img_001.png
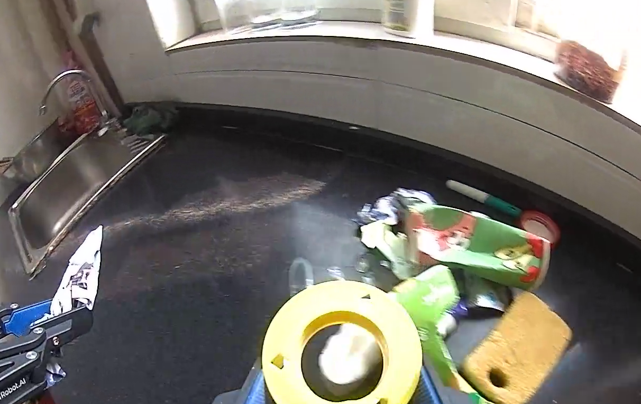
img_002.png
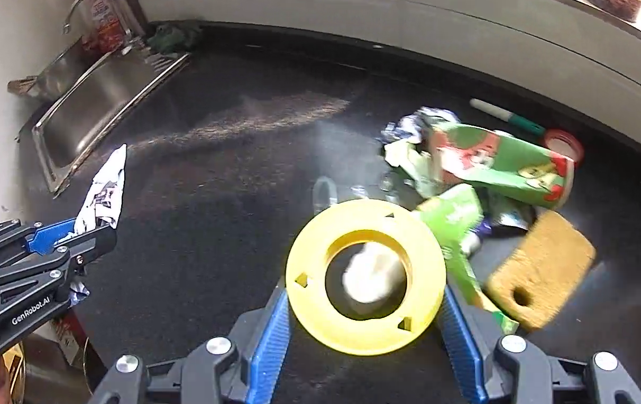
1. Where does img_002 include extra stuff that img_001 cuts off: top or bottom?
bottom
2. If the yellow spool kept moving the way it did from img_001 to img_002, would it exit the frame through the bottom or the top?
the top
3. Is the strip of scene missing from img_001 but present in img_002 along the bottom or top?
bottom
